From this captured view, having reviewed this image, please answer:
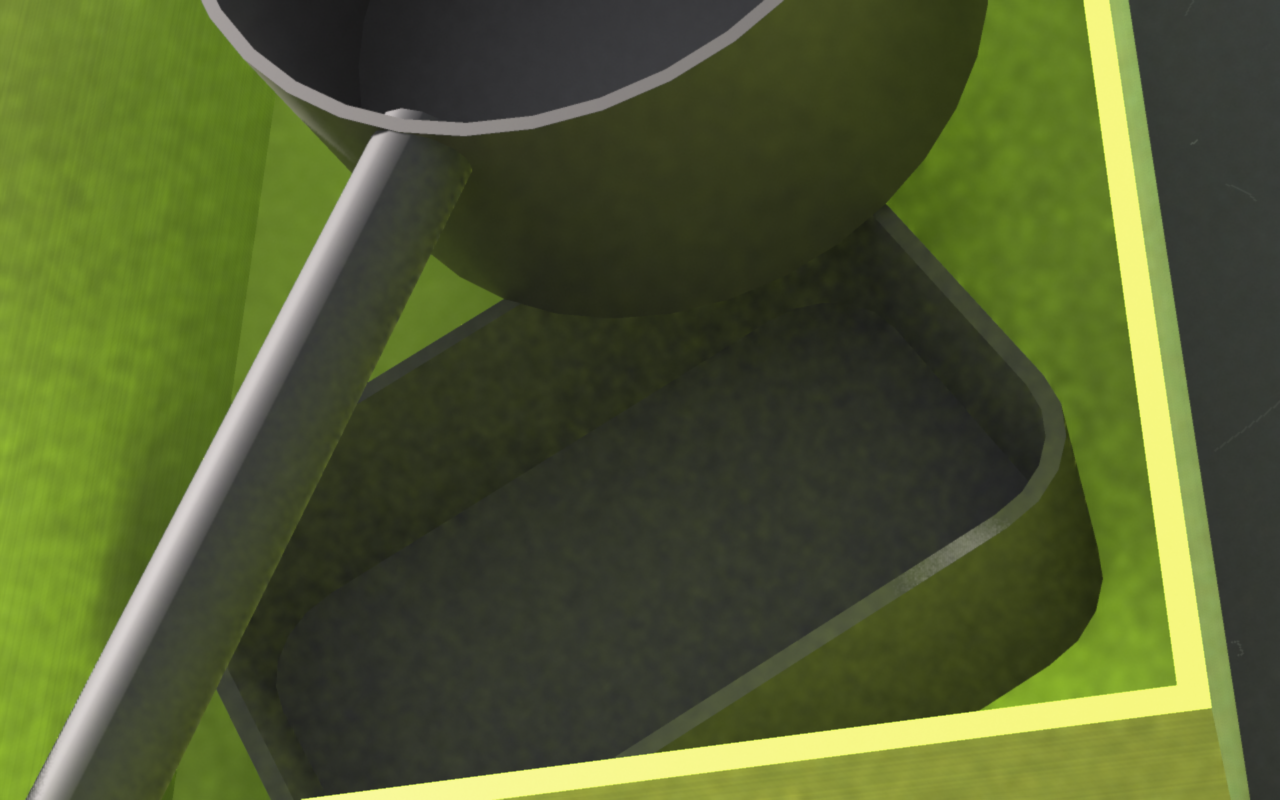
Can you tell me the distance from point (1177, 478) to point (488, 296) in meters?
0.32

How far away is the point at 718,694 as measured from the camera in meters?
0.51

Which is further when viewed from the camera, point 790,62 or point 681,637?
point 681,637

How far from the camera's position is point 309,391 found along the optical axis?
473 millimetres

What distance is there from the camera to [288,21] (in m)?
0.59

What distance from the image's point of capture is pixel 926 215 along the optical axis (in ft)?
2.12

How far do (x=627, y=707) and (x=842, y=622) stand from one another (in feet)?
0.28

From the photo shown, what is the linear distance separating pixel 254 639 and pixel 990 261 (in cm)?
20.9

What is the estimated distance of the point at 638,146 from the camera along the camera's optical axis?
1.653ft

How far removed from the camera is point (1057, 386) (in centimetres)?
60.1

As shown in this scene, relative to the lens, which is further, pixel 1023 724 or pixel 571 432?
pixel 571 432

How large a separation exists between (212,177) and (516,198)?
0.19m

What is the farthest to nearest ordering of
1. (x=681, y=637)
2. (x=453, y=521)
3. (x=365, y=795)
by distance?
(x=453, y=521)
(x=681, y=637)
(x=365, y=795)

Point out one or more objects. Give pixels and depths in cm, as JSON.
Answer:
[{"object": "bin", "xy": [672, 535], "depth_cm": 60.3}]

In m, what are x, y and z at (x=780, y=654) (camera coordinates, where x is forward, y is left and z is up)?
(0.509, -0.029, -0.053)

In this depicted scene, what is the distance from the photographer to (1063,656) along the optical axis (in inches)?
21.87

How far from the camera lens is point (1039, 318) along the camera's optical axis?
2.016 feet

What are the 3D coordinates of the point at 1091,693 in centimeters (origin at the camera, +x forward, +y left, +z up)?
(54.8, -10.1, -6.6)
